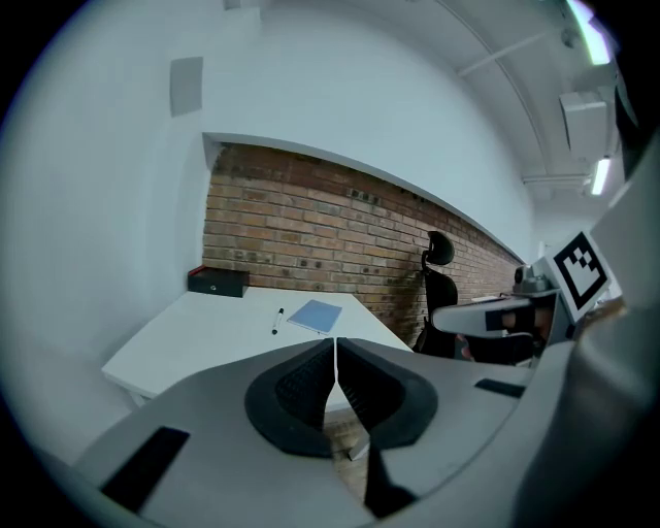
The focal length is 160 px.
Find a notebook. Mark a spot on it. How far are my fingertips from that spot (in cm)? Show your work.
Where the fingertips would meet: at (343, 334), depth ≈ 11.0 cm
Notebook: at (317, 316), depth ≈ 57.6 cm
Ahead = object depth − fingertip depth = 57.6 − 11.0 = 46.6 cm
Right of the fingertips ≈ -6.8 cm
Down from the fingertips ≈ 15.1 cm
Straight-line distance = √(ahead² + right² + down²) = √(46.6² + (-6.8)² + 15.1²) = 49.5 cm
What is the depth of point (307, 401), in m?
0.068
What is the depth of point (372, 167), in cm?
66.4
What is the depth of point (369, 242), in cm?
88.7
